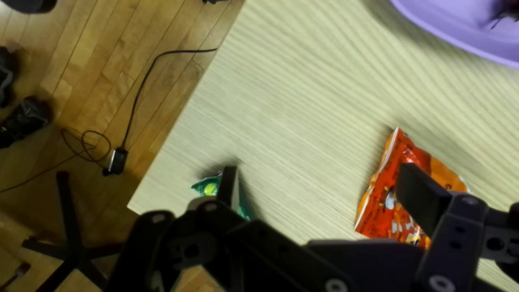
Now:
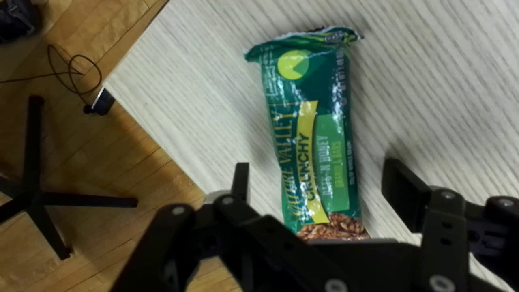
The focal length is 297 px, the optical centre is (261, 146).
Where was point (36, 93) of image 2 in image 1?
[61, 169]
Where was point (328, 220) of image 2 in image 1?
hidden
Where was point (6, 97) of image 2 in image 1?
[37, 178]
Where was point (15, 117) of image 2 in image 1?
[48, 192]
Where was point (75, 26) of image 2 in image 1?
[79, 108]
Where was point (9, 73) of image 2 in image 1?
[36, 158]
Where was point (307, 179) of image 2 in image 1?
hidden
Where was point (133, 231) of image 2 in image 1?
hidden
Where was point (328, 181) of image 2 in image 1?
hidden
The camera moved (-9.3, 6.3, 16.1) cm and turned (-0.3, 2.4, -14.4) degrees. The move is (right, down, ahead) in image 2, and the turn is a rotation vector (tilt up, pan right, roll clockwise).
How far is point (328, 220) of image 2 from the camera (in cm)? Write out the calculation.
Same point in image 1: hidden, so can't triangulate
Estimated depth ≈ 16.8 cm
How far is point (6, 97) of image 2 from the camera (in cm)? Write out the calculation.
Same point in image 1: (37, 178)
Lens distortion: small
With the camera's turn undone = (37, 178) rotated by (0.3, -2.4, 14.4) degrees = (16, 117)
Disparity in y = 117 - 97 = 20 px
Pixels from centre = 117 - 146 = -29 px
Depth = (focal length · move down - pixels from centre · move ahead) / disparity = (297 · 6.3 - (-29) · 16.1) / 20 = (1871.1 - (-466.9)) / 20 = 2338 / 20 = 116.9 cm
